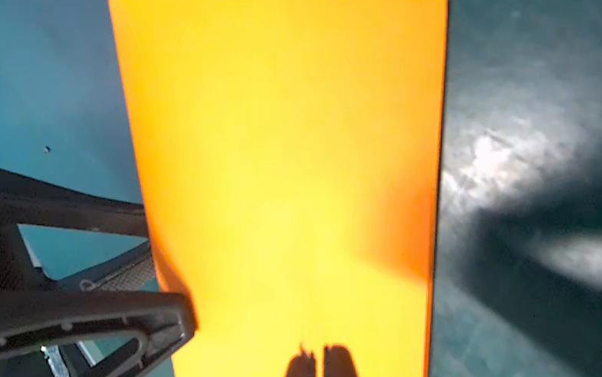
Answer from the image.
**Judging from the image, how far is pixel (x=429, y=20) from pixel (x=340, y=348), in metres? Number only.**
0.056

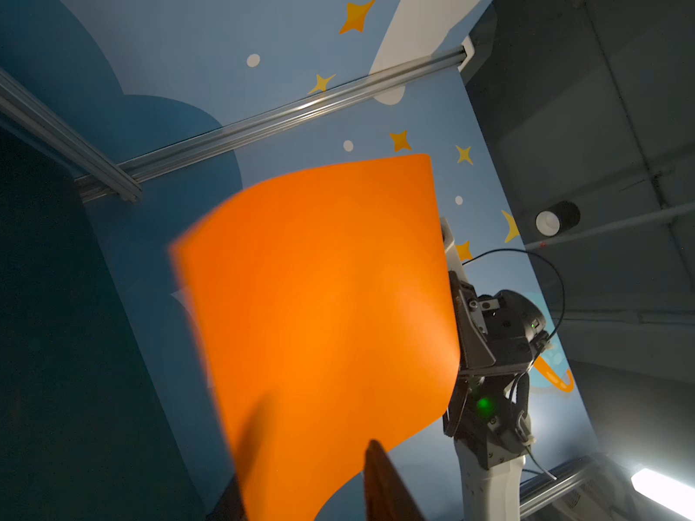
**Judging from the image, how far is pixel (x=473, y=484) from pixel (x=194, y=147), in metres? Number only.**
0.688

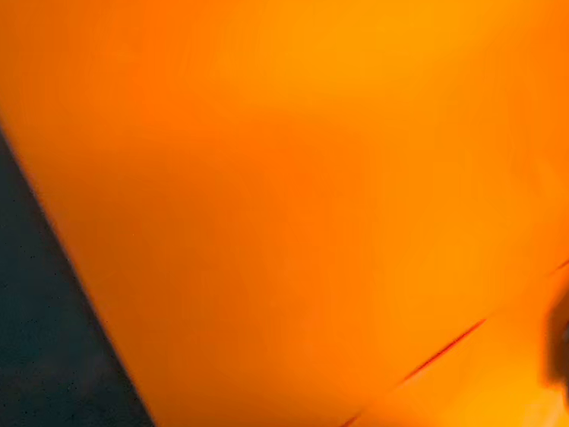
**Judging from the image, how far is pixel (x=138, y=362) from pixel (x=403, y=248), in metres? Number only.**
0.039

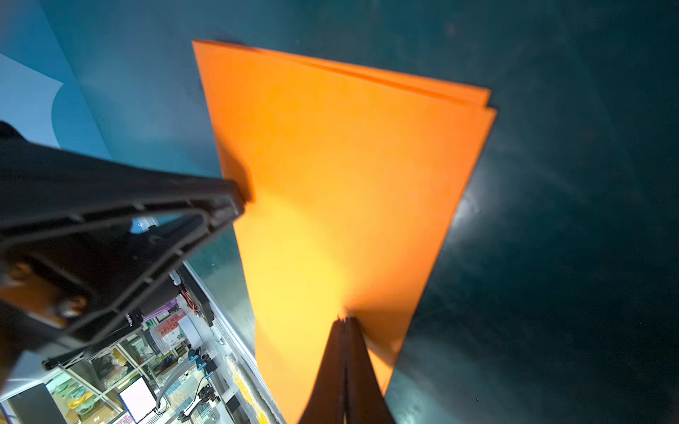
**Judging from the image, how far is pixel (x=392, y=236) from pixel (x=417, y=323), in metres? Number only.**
0.027

